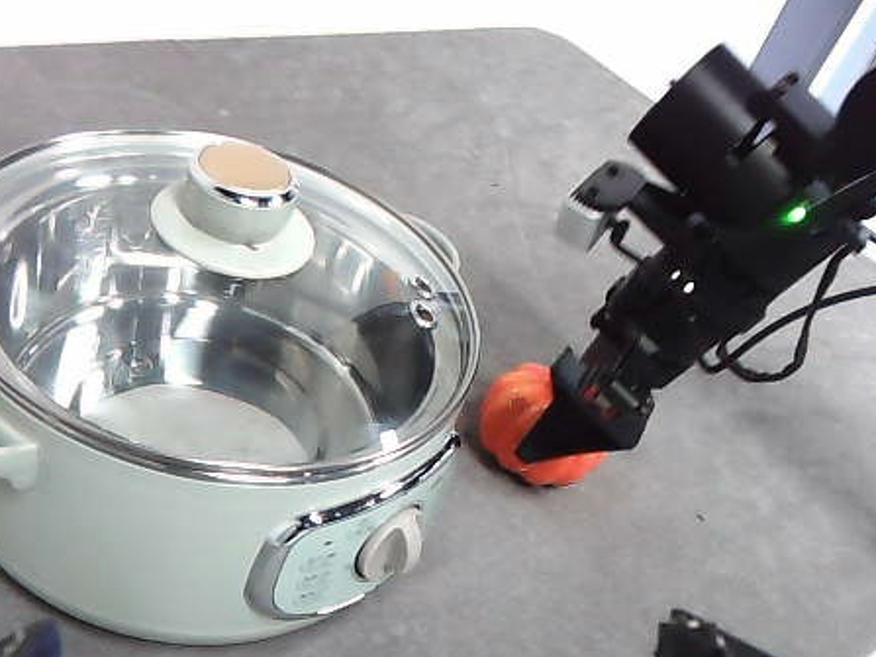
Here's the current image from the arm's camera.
(1) Determine which object is narrower in real life: the pot at pixel (198, 363) or the knob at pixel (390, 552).
A: the knob
B: the pot
Solution: A
(2) Would a person carrying the pot at pixel (198, 363) over to the knob have to move it toward the right or the left side of the photo?
A: left
B: right
Solution: B
(3) On the screen, to get to the knob, which vertical direction does the pot at pixel (198, 363) need to take?
A: up
B: down
Solution: B
